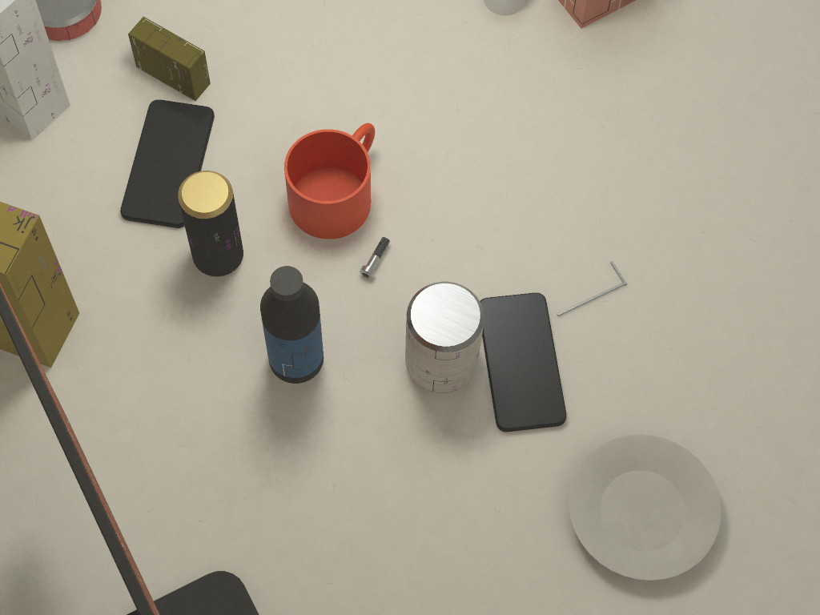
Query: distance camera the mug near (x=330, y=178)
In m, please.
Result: 1.67
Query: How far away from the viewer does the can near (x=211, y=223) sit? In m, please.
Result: 1.51
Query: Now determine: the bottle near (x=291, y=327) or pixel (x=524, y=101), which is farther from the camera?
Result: pixel (x=524, y=101)
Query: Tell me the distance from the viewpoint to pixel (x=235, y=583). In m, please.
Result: 1.47
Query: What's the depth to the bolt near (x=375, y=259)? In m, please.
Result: 1.62
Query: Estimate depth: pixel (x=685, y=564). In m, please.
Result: 1.48
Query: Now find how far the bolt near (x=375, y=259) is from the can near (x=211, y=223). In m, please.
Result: 0.19
